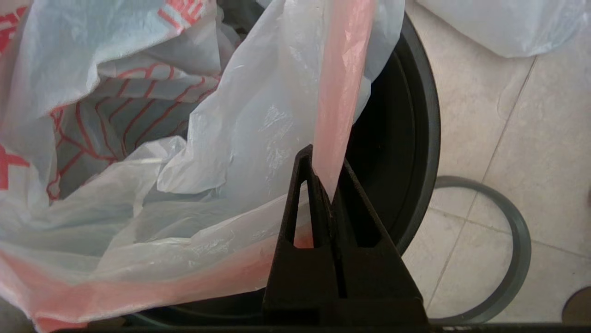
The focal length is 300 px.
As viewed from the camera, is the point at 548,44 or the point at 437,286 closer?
the point at 548,44

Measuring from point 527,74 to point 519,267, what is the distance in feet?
0.965

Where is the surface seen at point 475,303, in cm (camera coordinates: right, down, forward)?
(29.4, 22.5, 47.9)

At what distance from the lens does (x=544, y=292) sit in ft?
1.562

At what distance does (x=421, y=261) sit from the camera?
18.32 inches

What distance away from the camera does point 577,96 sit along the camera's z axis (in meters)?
0.412

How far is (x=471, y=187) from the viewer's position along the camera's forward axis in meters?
0.437

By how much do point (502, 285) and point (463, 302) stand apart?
2.61 inches

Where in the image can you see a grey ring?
(517, 240)

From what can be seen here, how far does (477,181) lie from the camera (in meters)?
0.440

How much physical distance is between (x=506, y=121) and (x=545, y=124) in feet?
0.184

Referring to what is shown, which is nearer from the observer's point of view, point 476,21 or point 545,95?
point 476,21

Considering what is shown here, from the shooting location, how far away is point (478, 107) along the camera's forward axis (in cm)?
41.9

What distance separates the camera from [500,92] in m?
0.414

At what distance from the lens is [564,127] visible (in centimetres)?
42.2

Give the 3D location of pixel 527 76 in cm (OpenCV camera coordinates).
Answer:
(32.4, -12.7, 40.9)

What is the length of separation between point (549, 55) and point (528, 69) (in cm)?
3.0

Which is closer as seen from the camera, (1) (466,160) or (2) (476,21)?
(2) (476,21)

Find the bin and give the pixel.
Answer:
[415,138]
